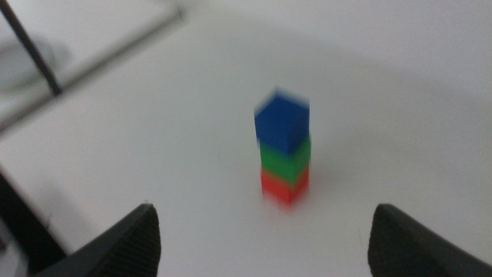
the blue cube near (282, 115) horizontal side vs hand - Right
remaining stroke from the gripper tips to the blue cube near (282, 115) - 28.9 cm
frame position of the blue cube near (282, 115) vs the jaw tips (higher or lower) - Higher
